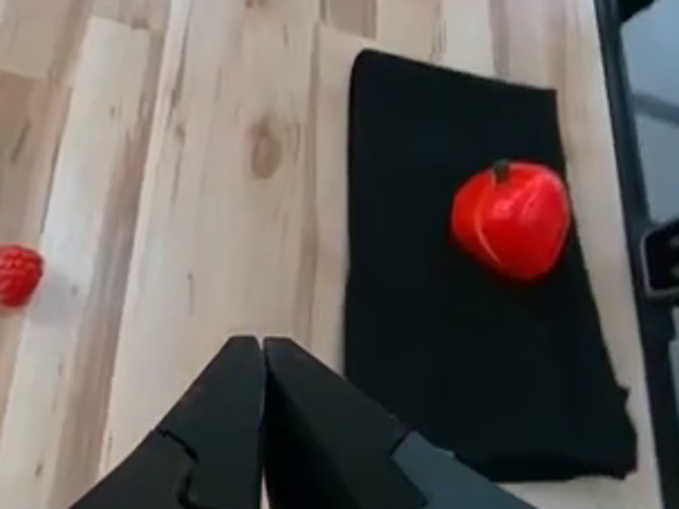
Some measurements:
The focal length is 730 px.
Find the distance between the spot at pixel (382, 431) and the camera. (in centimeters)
Roughly 7.6 centimeters.

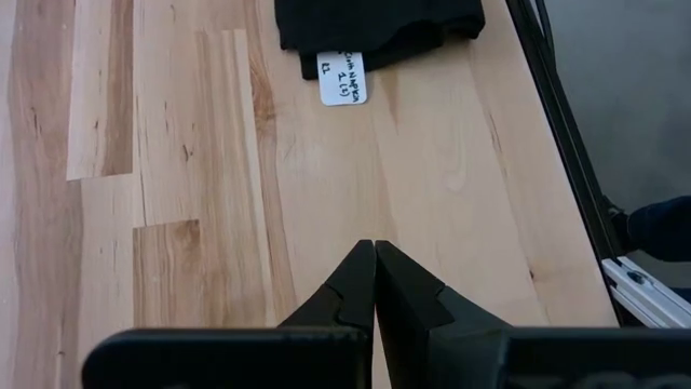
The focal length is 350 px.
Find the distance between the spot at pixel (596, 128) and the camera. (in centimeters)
Roughly 123.3 centimeters.

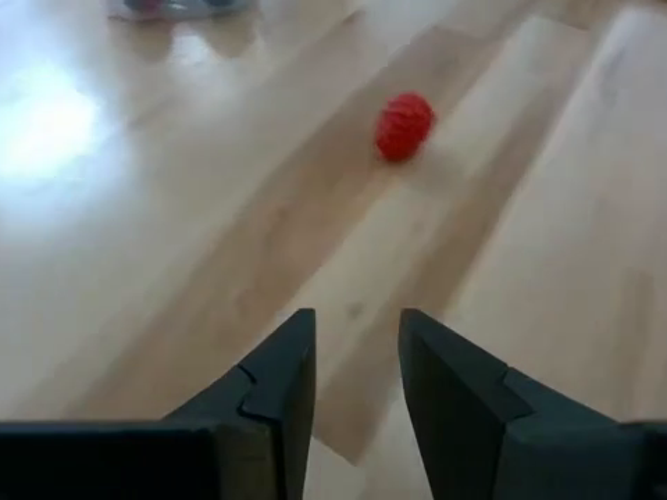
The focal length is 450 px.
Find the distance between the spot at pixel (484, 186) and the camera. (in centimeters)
Roughly 18.7 centimeters.

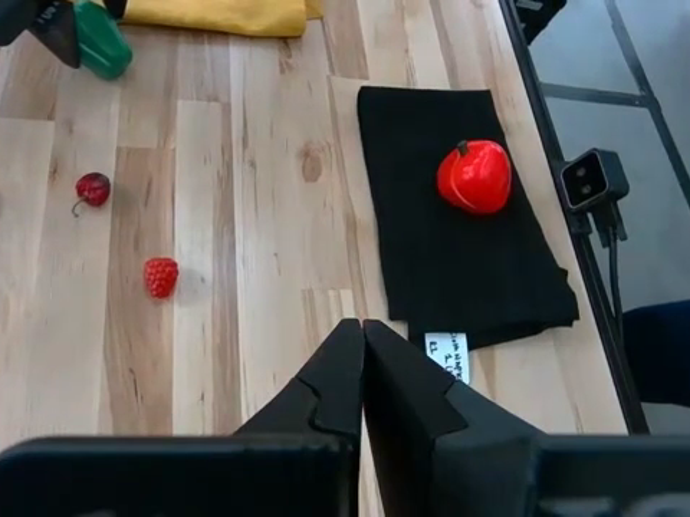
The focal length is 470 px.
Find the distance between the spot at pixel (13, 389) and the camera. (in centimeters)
Roughly 27.2 centimeters.

